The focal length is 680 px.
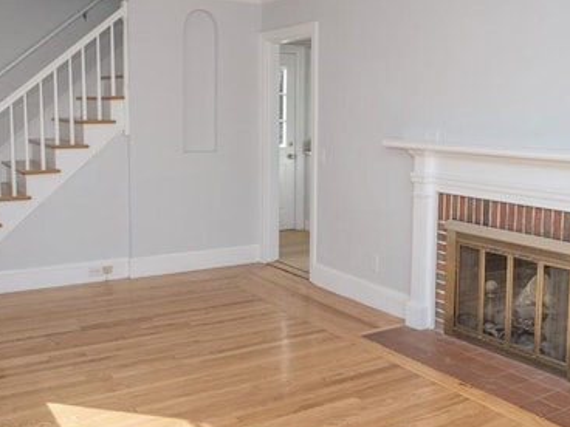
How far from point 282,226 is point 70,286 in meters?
3.13

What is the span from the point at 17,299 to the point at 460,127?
3431 millimetres

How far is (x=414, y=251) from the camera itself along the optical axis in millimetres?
4387

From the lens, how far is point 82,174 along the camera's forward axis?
5543mm

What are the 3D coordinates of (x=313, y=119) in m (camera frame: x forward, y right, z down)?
(5.46, 0.23, -0.76)

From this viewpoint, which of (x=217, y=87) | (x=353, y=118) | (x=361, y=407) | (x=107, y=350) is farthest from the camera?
(x=217, y=87)

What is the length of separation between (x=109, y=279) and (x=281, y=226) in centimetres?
279

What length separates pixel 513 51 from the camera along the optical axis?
12.1 feet

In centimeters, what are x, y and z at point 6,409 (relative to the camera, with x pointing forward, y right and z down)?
(330, -131, 92)

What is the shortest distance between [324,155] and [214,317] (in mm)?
1563

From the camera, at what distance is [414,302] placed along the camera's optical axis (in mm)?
4420

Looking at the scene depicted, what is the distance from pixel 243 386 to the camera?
3.55 metres

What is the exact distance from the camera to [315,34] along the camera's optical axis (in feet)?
17.4

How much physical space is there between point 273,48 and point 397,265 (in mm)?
2468

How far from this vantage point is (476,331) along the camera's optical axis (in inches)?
159

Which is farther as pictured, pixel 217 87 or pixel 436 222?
pixel 217 87

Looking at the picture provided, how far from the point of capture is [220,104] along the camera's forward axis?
6.02m

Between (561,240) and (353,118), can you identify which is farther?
(353,118)

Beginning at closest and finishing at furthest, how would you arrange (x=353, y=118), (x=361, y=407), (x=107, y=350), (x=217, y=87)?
(x=361, y=407) → (x=107, y=350) → (x=353, y=118) → (x=217, y=87)

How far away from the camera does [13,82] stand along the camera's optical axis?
6.18 m

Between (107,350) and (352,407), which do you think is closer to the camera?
(352,407)

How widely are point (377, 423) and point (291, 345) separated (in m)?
1.09

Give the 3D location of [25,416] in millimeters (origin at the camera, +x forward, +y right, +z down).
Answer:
(3219, -1189, 933)
